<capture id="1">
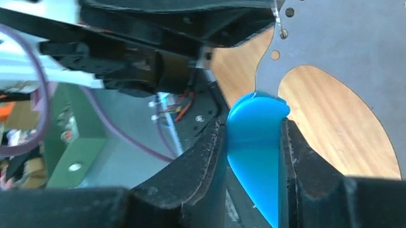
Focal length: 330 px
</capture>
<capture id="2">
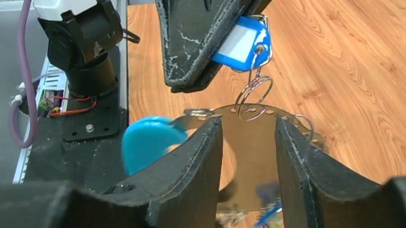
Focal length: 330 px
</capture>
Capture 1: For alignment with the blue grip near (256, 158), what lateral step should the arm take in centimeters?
right by 0.8

